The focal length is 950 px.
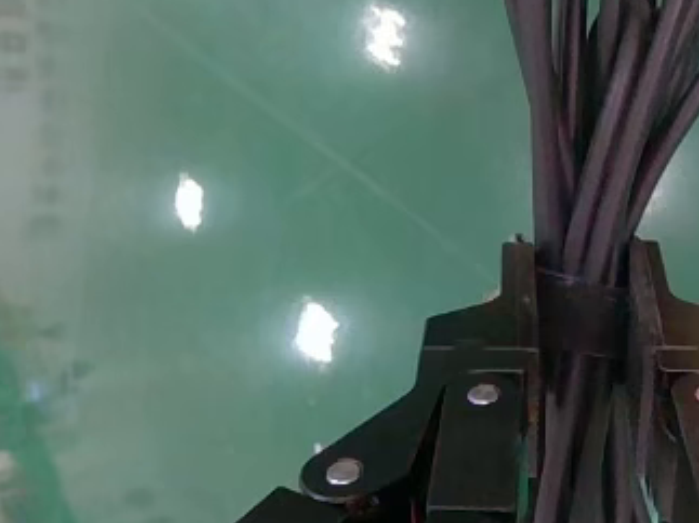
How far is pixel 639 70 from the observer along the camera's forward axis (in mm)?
143

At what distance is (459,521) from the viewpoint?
0.320 ft

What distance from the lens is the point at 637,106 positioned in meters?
0.144

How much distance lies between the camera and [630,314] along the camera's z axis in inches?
5.70

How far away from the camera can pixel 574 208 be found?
15.1cm
